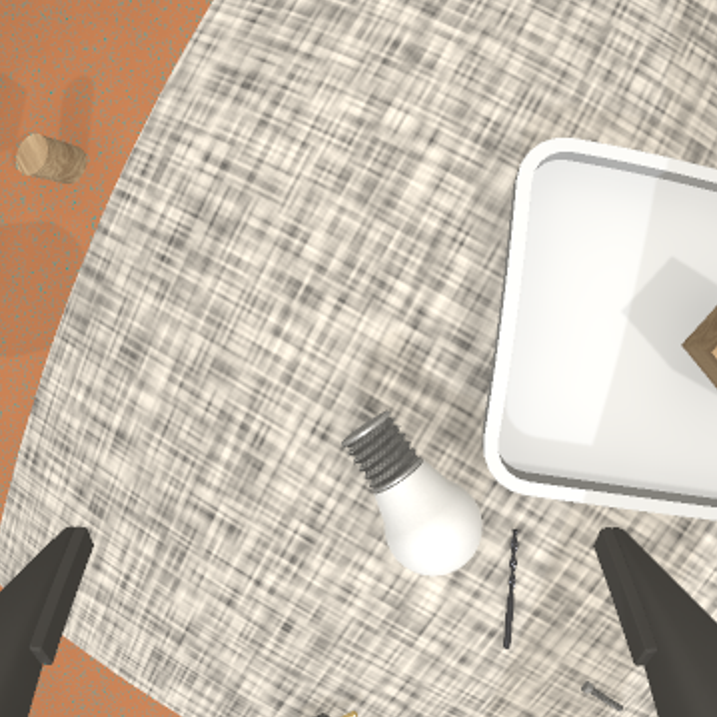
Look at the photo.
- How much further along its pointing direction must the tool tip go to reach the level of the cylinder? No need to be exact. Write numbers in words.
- twenty centimetres
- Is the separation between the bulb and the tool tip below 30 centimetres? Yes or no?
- yes
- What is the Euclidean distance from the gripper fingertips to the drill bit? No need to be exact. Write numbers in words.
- twenty centimetres
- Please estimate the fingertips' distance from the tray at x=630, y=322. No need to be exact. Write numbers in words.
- twenty centimetres
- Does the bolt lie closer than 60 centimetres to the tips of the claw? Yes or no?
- yes
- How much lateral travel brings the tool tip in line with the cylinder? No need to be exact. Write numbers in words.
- left by fourteen centimetres
